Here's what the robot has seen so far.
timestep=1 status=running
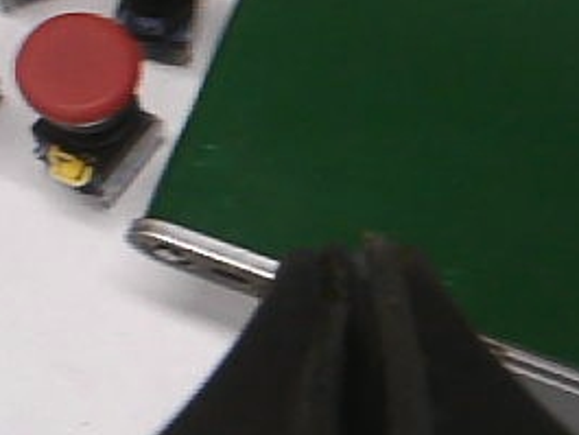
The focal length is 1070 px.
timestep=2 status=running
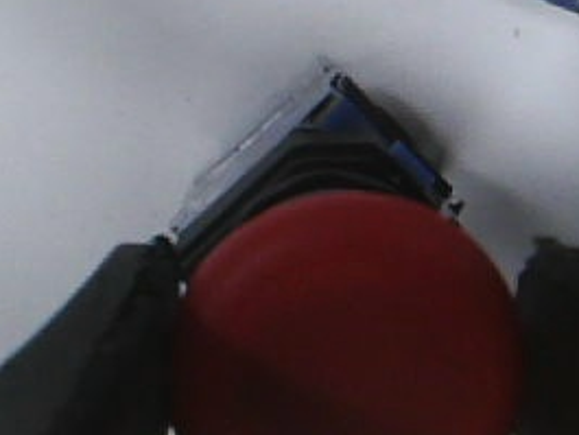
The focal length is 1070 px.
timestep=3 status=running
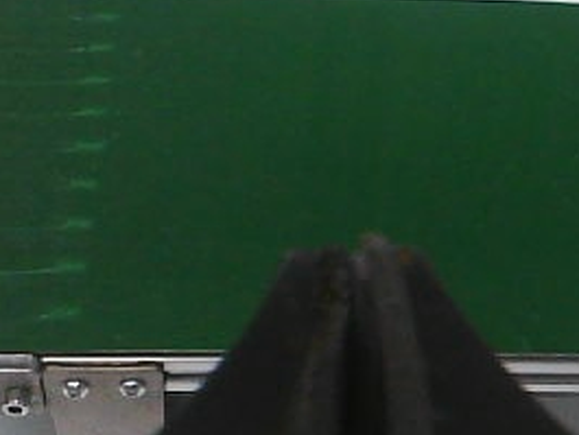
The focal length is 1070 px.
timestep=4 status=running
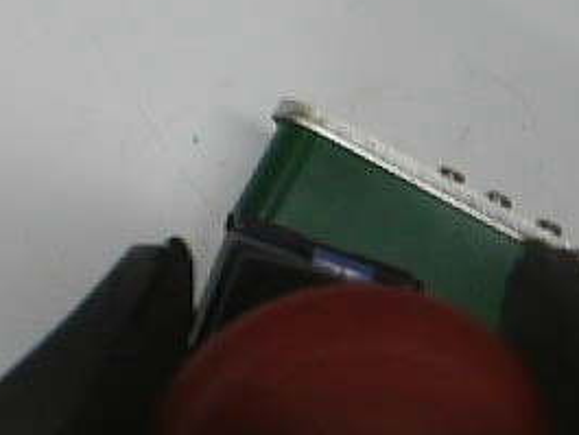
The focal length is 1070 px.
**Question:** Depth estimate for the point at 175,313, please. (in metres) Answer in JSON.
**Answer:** {"estimate_m": 0.126}

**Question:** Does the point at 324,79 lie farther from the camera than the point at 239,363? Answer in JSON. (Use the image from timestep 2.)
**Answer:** {"estimate": true}

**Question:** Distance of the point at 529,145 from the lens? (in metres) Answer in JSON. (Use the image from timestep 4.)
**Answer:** {"estimate_m": 0.332}

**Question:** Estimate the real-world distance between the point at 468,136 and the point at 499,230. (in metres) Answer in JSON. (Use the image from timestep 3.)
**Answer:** {"estimate_m": 0.039}

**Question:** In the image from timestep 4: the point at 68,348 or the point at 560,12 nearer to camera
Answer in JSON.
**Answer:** {"estimate": "point at 68,348"}

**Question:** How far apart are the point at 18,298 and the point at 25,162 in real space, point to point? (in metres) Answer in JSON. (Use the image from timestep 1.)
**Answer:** {"estimate_m": 0.050}

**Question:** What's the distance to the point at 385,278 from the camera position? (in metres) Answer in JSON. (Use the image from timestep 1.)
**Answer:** {"estimate_m": 0.109}

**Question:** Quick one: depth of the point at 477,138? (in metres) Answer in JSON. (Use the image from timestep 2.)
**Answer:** {"estimate_m": 0.185}

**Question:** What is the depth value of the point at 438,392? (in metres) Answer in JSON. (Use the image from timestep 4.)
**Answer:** {"estimate_m": 0.101}

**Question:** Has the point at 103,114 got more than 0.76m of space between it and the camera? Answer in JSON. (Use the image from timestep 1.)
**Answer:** {"estimate": false}

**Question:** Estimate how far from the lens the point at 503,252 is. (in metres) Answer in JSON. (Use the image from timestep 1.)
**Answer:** {"estimate_m": 0.321}

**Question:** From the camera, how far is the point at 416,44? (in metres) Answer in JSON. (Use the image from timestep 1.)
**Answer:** {"estimate_m": 0.343}

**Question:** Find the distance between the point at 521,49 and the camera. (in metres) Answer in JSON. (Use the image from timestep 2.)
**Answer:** {"estimate_m": 0.181}

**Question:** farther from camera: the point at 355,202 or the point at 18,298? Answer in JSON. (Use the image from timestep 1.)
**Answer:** {"estimate": "point at 18,298"}

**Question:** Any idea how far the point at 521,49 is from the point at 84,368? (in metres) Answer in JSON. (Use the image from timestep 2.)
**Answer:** {"estimate_m": 0.111}

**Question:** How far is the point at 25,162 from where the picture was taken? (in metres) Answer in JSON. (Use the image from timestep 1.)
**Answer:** {"estimate_m": 0.396}

